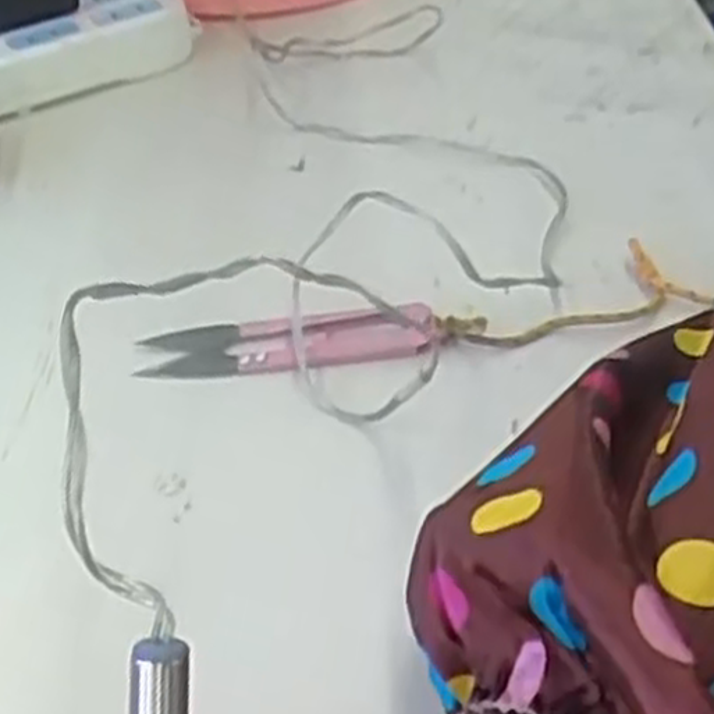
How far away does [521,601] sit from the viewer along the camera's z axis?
0.23 m

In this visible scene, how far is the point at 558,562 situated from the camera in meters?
0.22

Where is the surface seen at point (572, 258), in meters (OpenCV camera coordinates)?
(0.081, -0.037, 0.413)

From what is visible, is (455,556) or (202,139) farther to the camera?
(202,139)

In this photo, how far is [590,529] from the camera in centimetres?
22.8

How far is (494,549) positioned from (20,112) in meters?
0.38

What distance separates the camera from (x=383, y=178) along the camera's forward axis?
1.542ft

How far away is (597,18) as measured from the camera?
1.772 ft

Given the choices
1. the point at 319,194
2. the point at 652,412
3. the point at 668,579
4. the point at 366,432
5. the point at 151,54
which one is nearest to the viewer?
the point at 668,579

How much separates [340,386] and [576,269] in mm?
105

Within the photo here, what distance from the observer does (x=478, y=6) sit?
0.56 m

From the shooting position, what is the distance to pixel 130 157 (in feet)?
1.61

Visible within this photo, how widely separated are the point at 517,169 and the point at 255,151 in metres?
0.12

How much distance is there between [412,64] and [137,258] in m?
0.17

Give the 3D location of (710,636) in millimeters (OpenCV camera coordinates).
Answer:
(75, 59, 235)

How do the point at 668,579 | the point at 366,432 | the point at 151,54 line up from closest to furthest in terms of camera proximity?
the point at 668,579, the point at 366,432, the point at 151,54

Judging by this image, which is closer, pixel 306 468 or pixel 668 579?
pixel 668 579

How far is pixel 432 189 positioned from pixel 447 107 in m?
0.06

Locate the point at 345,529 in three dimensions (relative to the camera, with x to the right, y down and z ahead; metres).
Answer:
(-0.003, 0.051, 0.330)

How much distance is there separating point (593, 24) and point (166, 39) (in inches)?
8.32

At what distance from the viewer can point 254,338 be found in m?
0.39

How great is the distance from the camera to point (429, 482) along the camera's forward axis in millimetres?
338

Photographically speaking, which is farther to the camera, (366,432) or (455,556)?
(366,432)
